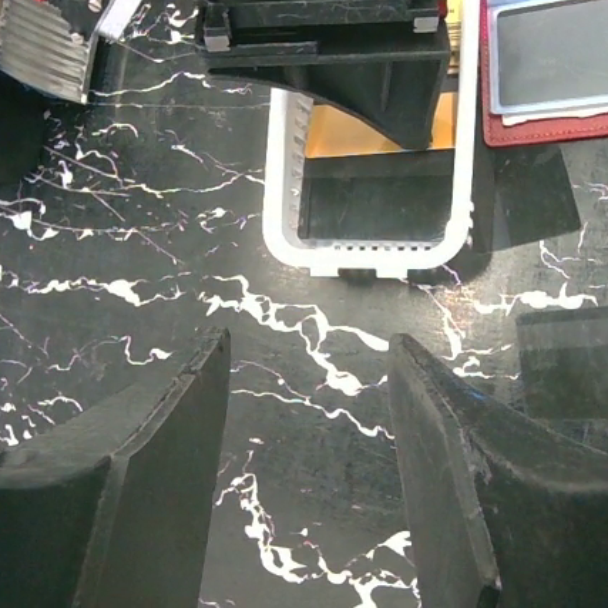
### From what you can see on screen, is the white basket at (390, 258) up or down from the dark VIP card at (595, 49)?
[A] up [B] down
B

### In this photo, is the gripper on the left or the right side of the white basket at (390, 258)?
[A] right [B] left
B

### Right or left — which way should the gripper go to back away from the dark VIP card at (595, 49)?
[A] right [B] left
B

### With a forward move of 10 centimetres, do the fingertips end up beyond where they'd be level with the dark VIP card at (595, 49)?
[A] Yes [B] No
B

